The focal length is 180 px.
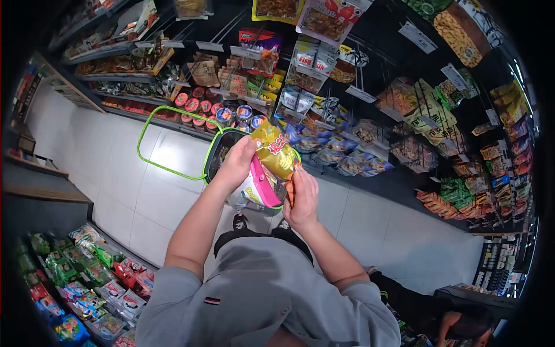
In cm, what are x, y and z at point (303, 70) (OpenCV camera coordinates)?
(9.0, -32.7, 47.2)

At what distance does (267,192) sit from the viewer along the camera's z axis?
36.3 centimetres

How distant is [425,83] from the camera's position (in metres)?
0.549

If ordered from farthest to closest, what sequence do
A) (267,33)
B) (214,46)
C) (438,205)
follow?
1. (438,205)
2. (267,33)
3. (214,46)

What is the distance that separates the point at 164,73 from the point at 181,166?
73.3cm

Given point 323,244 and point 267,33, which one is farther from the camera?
point 267,33

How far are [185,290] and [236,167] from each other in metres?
0.249

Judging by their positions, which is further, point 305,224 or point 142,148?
point 142,148

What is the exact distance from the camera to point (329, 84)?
0.827 m

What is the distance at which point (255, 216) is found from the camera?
50.81 inches

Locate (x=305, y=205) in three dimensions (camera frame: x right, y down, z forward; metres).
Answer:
(0.067, 0.061, 0.368)

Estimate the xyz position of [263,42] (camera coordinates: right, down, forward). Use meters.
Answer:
(-0.044, -0.525, 0.553)

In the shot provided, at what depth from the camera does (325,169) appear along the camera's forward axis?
1.353 m

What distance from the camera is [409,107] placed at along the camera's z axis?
0.595 metres

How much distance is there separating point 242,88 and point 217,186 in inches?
29.02

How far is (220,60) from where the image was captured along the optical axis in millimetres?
822

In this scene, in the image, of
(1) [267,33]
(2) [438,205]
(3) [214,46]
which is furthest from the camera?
(2) [438,205]

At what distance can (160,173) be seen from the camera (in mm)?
1310

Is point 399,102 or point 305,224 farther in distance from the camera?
point 399,102

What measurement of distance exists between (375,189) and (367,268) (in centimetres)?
80.9

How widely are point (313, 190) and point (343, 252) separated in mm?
166

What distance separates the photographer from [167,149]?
1.274m

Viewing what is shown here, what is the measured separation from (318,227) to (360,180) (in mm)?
1198
